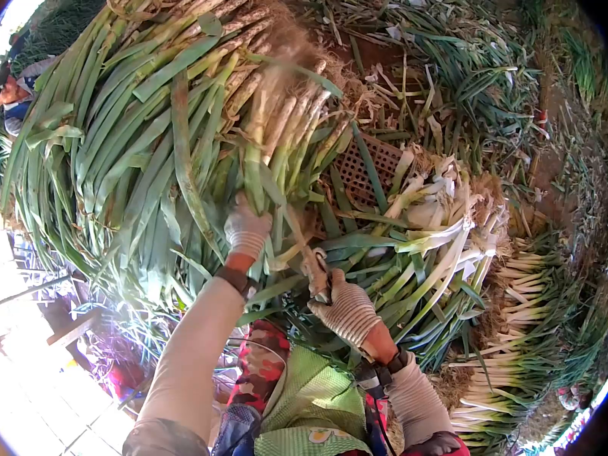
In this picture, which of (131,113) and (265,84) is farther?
(265,84)

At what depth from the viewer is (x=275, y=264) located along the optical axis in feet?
1.670

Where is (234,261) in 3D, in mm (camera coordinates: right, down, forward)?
(-116, 57, 379)

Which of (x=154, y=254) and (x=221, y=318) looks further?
(x=154, y=254)

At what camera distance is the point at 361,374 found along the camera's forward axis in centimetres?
27.4

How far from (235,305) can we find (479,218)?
0.712 meters

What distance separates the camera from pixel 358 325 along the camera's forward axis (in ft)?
1.017

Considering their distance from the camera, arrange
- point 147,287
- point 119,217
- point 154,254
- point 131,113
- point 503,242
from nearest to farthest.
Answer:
point 131,113, point 119,217, point 154,254, point 147,287, point 503,242

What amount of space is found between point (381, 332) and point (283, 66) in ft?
1.853

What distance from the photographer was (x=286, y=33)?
1.279 feet

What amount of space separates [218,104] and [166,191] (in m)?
0.175

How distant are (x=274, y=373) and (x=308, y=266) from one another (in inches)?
13.62

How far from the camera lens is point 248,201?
44.1 centimetres

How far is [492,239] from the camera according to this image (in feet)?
1.685

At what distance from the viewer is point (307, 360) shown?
0.589m

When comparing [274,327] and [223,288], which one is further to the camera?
[274,327]

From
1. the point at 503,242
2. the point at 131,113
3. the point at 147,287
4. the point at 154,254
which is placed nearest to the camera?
the point at 131,113

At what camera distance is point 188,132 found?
316 mm

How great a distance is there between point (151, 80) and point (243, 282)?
38.3 cm

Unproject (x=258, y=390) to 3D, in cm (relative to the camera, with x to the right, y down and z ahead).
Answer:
(-10.4, 39.7, 45.9)

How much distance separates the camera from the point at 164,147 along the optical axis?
0.315 metres

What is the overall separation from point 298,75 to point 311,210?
385mm

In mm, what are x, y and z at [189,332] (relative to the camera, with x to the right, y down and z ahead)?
(-150, 140, 262)
